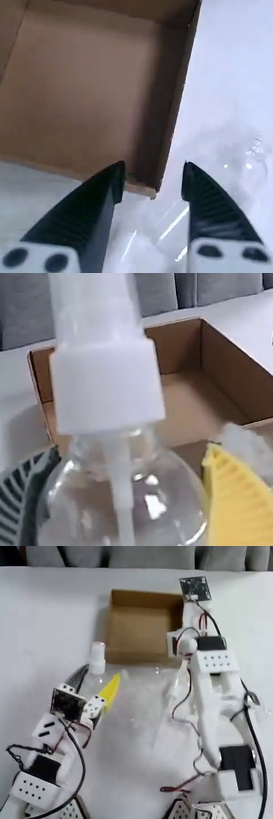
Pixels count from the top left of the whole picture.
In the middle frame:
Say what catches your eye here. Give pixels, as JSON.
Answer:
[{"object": "clear bottle", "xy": [113, 518]}]

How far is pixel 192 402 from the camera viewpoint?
0.382 meters

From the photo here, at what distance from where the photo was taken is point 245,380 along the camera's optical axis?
0.352 m

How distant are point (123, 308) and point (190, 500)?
0.215 ft

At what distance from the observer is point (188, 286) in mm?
512

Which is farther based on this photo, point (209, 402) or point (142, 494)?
point (209, 402)

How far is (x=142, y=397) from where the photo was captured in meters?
0.134

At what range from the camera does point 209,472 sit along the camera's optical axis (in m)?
0.153

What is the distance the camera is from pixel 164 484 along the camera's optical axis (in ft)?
0.468

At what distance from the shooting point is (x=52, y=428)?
356 millimetres

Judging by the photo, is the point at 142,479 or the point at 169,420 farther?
the point at 169,420

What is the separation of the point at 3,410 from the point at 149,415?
27.6 centimetres

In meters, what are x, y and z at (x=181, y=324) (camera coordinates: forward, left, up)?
(0.395, -0.041, 0.078)

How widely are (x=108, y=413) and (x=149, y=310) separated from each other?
1.285 feet

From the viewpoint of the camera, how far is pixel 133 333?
0.447ft

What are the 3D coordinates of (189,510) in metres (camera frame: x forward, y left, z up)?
(0.144, -0.017, -0.032)

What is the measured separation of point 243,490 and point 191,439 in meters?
0.203

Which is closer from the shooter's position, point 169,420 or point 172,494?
point 172,494
